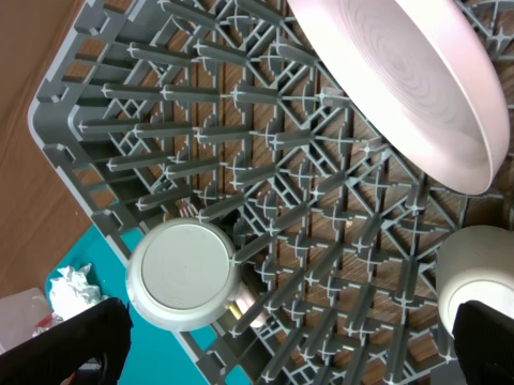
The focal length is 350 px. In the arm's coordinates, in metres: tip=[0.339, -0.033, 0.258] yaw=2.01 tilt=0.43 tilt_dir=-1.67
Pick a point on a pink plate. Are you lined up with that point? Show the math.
Pink plate: at (399, 49)
Going straight down, the gripper lands at: (393, 174)
Offset right in the image: about 0.002 m
Offset up in the image: about 0.106 m
Image right, in the arm's axes = (cos(yaw), sin(yaw)) = (cos(2.01), sin(2.01)) = (-0.425, 0.905)
Image up, in the arm's axes = (-sin(yaw), cos(yaw)) = (-0.905, -0.425)
Move = offset right * image right + offset up * image up = 0.002 * (-0.425, 0.905) + 0.106 * (-0.905, -0.425) = (-0.097, -0.043) m
Target = tip + move = (0.339, -0.033) + (-0.097, -0.043) = (0.242, -0.076) m
Length of the move = sqrt((-0.097)^2 + (-0.043)^2) = 0.106 m
Lined up (within 0.02 m)? 0.106 >= 0.02, so no
